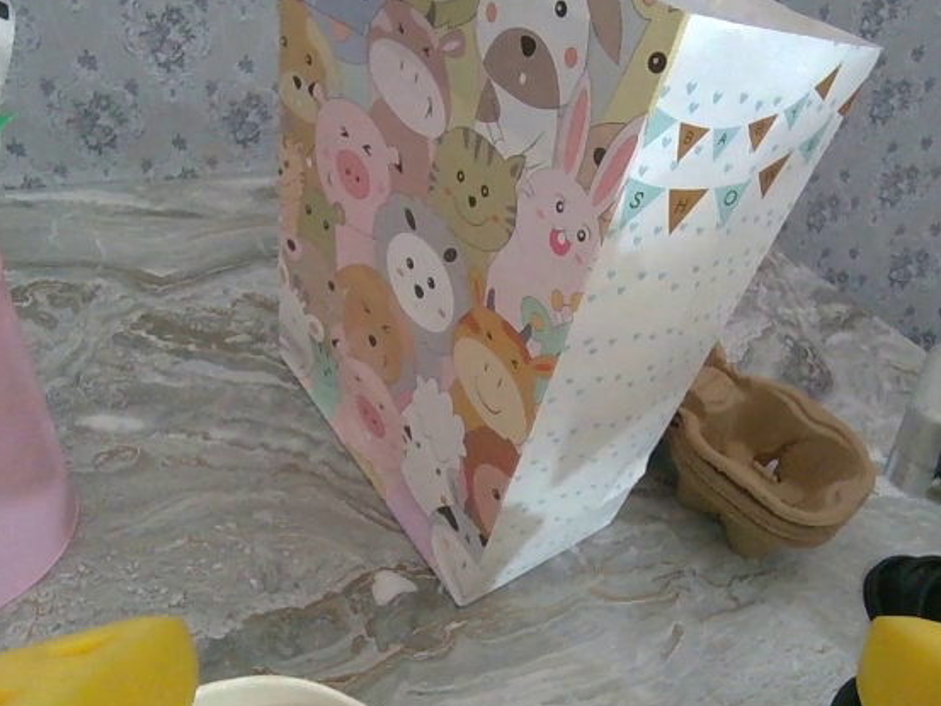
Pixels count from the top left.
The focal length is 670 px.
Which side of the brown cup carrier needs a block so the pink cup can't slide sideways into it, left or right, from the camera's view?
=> Left
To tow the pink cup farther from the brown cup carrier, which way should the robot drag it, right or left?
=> Left
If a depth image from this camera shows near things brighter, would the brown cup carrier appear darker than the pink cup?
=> Yes
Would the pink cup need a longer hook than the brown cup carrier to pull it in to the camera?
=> No
